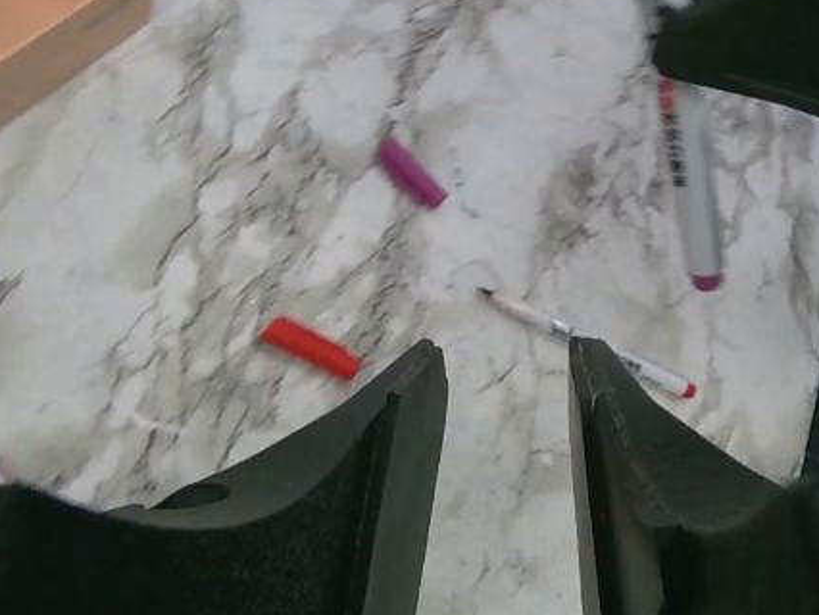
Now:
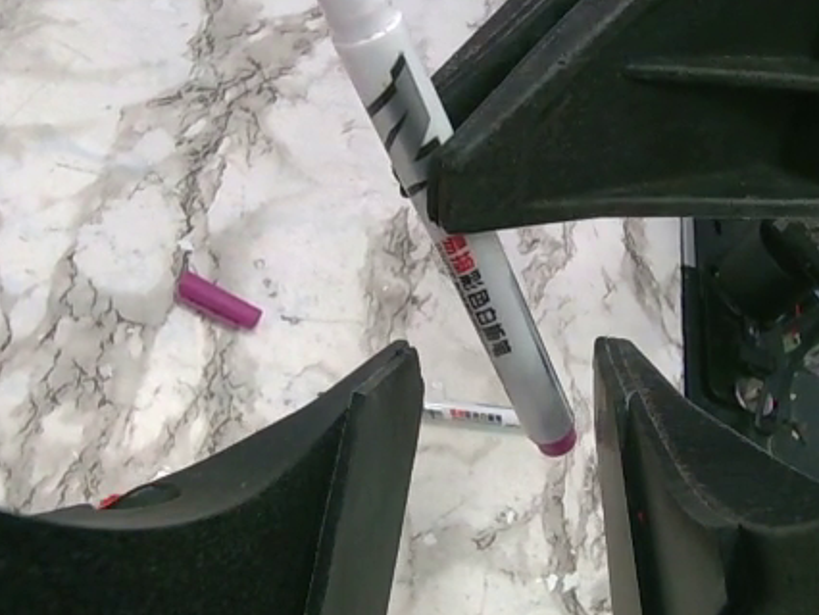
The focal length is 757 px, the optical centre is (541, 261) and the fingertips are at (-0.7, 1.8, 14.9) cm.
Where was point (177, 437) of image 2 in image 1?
[348, 285]
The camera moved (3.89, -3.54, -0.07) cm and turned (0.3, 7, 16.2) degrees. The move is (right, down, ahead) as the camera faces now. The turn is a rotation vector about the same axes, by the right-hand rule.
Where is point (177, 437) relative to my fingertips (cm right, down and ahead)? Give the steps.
Match in image 1: (348, 285)
Lens distortion: small
Corrected for the turn = (348, 285) rotated by (-0.3, -7, -16.2) degrees = (263, 358)
Shift in x = 263 - 177 = 86 px
Pixels from centre = 263 - 541 = -278 px
Depth = (focal length * move right - pixels from centre * move ahead) / shift = (757 * 3.89 - (-278) * (-0.07)) / 86 = (2944.73 - 19.46) / 86 = 2925.27 / 86 = 34.0 cm
Right of the camera ≈ -16.5 cm
Down from the camera ≈ 8.0 cm
Offset = (right, down, depth) - fingertips = (-16.5, 8.0, 34.0) - (-0.7, 1.8, 14.9) = (-15.8, 6.2, 19.1) cm
Would the fingertips close on that exact spot? no
